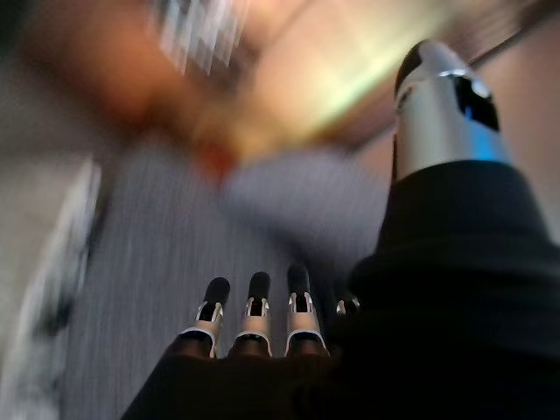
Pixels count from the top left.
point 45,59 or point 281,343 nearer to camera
point 281,343
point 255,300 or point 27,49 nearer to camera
point 255,300
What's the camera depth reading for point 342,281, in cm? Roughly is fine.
79
